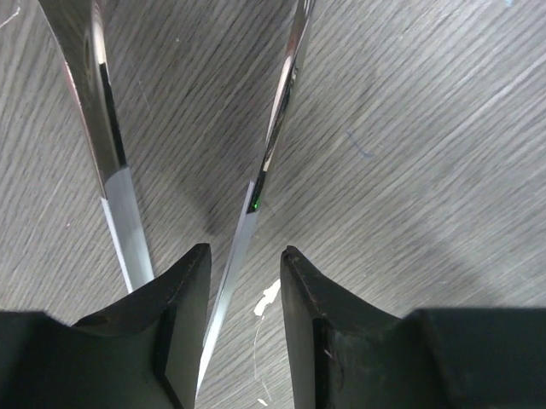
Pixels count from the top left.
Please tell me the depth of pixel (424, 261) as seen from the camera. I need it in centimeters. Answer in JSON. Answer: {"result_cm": 16.1}
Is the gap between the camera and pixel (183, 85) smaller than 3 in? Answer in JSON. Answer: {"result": false}
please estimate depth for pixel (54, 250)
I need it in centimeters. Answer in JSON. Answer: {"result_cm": 16.2}
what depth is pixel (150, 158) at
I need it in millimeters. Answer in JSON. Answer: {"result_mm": 138}
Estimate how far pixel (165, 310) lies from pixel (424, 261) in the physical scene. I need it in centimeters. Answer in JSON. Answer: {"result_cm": 11.9}
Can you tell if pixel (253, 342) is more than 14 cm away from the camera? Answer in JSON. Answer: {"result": true}
